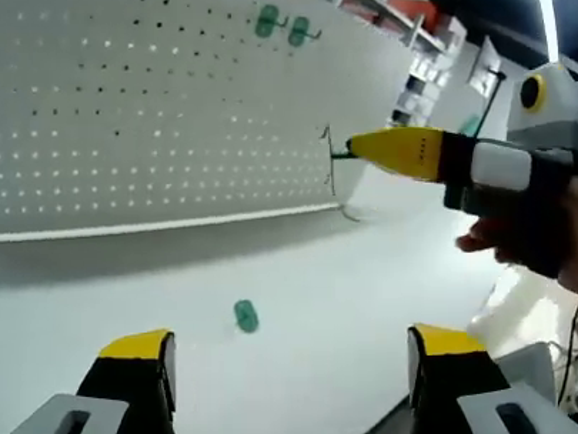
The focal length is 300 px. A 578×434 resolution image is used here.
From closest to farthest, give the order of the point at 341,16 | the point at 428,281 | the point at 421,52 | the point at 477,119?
the point at 341,16 → the point at 428,281 → the point at 477,119 → the point at 421,52

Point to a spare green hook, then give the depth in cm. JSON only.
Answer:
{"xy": [246, 316], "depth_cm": 35.4}

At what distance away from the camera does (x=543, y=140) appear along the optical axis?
0.436 ft

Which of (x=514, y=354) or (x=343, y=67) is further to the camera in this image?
(x=343, y=67)

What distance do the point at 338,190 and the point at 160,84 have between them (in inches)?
17.01

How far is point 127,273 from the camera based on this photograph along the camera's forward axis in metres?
0.340

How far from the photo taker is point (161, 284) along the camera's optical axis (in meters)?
0.350

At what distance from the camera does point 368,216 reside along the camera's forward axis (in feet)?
2.248

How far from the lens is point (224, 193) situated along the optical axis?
45.8 centimetres

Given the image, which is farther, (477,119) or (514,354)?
(477,119)

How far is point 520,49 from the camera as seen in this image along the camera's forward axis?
134.80 inches

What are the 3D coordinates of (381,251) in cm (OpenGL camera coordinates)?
(18.4, -7.1, -58.3)

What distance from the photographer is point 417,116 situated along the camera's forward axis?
4.295 metres

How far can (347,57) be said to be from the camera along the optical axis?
415mm

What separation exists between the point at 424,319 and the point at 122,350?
1.588 feet

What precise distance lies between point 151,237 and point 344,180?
0.396m

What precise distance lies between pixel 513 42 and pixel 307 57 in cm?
537.1

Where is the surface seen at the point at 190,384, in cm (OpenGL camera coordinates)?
(-9.9, -17.2, -26.3)

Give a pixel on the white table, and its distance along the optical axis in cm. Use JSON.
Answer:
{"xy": [398, 256], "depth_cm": 59.1}
